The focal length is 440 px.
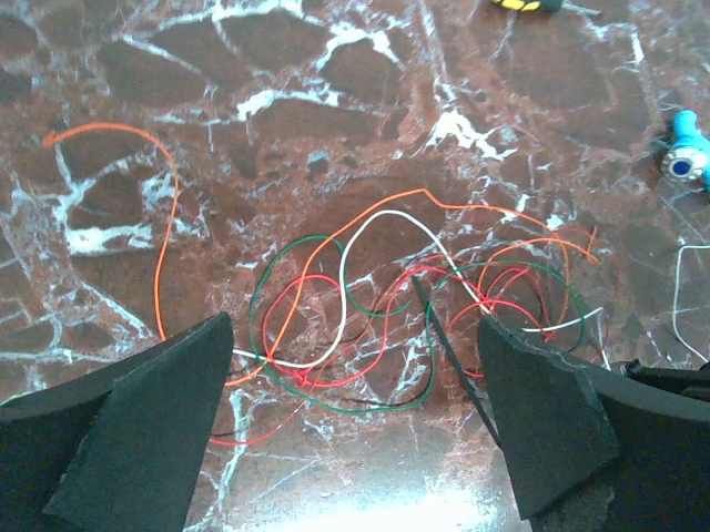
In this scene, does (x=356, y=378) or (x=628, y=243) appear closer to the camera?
(x=356, y=378)

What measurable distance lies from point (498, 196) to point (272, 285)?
0.717ft

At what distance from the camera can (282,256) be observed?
1.040 feet

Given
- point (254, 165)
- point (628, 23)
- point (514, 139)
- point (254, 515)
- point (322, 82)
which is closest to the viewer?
point (254, 515)

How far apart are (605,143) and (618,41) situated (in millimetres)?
137

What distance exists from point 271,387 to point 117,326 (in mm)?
107

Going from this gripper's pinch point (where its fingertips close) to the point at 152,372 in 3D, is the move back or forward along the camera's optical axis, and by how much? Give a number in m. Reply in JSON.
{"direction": "back", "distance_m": 0.058}

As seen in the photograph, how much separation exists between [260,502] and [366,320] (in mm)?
142

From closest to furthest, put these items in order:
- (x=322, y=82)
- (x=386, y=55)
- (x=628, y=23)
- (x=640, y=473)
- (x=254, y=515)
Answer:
1. (x=640, y=473)
2. (x=254, y=515)
3. (x=322, y=82)
4. (x=386, y=55)
5. (x=628, y=23)

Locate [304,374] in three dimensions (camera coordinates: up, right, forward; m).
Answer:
(-0.075, -0.037, 0.307)

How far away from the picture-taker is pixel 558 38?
0.455 m

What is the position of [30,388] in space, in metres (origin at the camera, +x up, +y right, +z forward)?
(-0.072, -0.193, 0.254)

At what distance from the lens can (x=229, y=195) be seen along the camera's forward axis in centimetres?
31.3

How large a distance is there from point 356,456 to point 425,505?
0.217 ft

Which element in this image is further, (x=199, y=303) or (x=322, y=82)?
(x=322, y=82)

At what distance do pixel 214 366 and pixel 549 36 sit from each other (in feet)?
1.599

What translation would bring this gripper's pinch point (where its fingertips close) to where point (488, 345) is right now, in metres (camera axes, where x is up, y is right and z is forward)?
(-0.006, 0.048, -0.014)

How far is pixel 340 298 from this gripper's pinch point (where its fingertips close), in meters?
0.176

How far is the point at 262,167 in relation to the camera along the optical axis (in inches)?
12.76

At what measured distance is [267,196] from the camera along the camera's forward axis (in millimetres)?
322

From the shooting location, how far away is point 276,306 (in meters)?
0.309

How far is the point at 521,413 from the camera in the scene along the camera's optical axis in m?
0.108

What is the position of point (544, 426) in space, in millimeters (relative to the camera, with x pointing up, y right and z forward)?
(-35, 42, 96)

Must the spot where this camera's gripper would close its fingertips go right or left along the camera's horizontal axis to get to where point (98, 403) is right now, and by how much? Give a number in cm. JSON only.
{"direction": "left", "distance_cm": 3.8}

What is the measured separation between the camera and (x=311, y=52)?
1.166 ft

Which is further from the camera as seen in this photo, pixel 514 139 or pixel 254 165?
pixel 514 139

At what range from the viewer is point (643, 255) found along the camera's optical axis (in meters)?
0.436
